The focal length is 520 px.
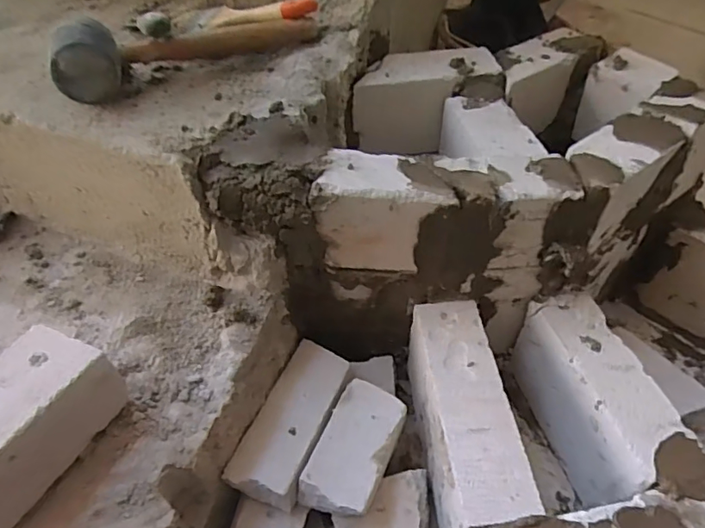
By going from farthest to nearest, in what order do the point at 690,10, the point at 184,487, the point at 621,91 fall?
the point at 690,10 > the point at 621,91 > the point at 184,487

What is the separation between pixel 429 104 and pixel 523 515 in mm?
494

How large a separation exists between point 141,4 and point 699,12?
161.2 cm

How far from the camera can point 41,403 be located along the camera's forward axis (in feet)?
1.41

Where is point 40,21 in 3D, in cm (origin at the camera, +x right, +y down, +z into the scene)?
(-42.0, -32.8, 71.4)

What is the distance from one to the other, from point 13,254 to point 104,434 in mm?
294

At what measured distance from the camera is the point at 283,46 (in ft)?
2.13

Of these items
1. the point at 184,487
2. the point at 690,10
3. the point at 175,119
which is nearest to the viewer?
the point at 184,487

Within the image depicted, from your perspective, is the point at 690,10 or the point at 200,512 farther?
the point at 690,10

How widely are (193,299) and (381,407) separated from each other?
0.25 metres

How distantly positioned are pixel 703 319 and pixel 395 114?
0.54 meters

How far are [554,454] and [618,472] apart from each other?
0.13 m

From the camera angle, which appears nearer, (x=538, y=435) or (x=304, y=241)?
(x=304, y=241)

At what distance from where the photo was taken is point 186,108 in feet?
1.89

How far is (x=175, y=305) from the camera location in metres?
0.61

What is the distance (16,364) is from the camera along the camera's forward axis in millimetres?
460

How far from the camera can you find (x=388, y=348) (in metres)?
0.71

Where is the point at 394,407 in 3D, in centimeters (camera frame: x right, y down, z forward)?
(4.7, 16.3, 58.9)

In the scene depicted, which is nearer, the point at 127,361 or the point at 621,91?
the point at 127,361

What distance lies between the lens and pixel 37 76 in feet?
2.01

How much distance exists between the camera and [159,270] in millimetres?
639

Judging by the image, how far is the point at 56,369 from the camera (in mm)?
455

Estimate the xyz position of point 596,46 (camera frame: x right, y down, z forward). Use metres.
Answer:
(0.336, -0.299, 0.719)
